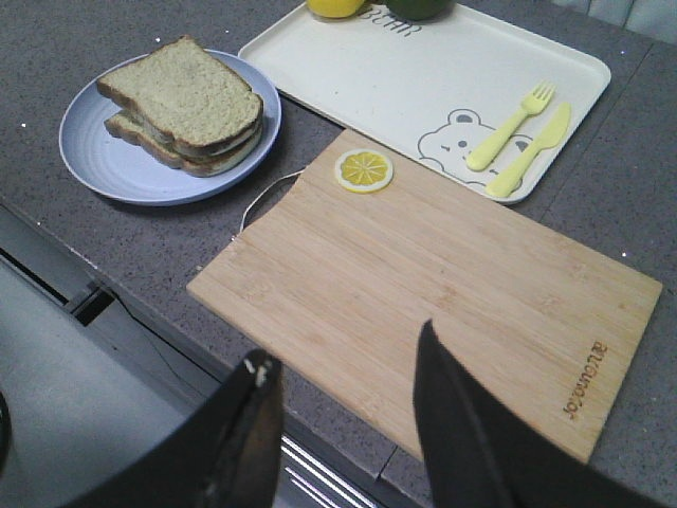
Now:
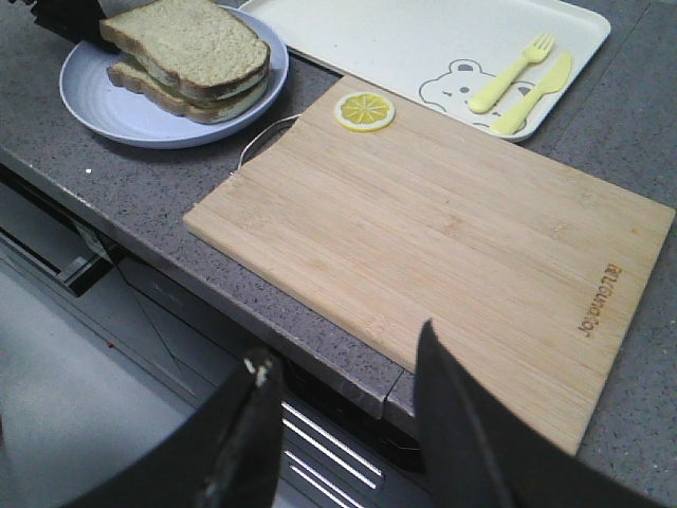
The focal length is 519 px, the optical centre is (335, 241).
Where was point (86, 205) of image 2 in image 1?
[93, 267]
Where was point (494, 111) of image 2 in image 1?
[491, 168]
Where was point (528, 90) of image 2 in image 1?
[526, 145]
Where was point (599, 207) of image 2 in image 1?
[588, 280]
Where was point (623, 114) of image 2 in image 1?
[618, 172]
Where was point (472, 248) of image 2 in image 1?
[464, 322]
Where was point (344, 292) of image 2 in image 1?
[341, 369]
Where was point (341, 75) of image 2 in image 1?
[341, 127]
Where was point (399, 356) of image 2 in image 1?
[392, 434]
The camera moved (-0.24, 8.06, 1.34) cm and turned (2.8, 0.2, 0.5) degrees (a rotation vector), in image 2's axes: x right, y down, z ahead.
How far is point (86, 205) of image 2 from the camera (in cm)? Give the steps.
Match in image 1: (93, 267)
Lens distortion: small
Corrected for the turn = (93, 267) rotated by (-2.8, -0.2, -0.5) degrees = (90, 295)
Parallax in y = 295 − 205 = 90 px
Pixels from centre = 295 − 241 = 54 px
Depth = (focal length × move down − pixels from centre × move ahead) ÷ parallax = (519 × 8.06 − 54 × 1.34) ÷ 90 = (4183.14 − 72.36) ÷ 90 = 4110.78 ÷ 90 = 45.7 cm
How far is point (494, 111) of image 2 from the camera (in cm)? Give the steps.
Match in image 1: (491, 168)
Lens distortion: small
Corrected for the turn = (491, 168) rotated by (-2.8, -0.2, -0.5) degrees = (488, 192)
Parallax in y = 192 − 111 = 81 px
Pixels from centre = 192 − 241 = -49 px
Depth = (focal length × move down − pixels from centre × move ahead) ÷ parallax = (519 × 8.06 − (-49) × 1.34) ÷ 81 = (4183.14 − (-65.66)) ÷ 81 = 4248.8 ÷ 81 = 52.5 cm
